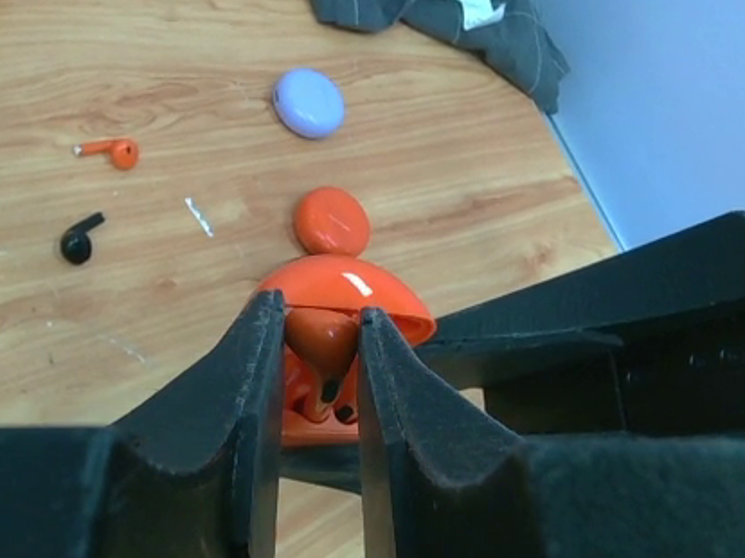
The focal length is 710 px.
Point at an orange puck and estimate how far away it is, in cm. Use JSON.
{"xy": [333, 225], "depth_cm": 42.4}
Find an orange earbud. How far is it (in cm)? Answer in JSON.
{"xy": [121, 150], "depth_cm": 37.8}
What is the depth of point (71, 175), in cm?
36.8
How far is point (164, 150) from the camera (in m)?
0.406
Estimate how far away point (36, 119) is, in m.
0.371
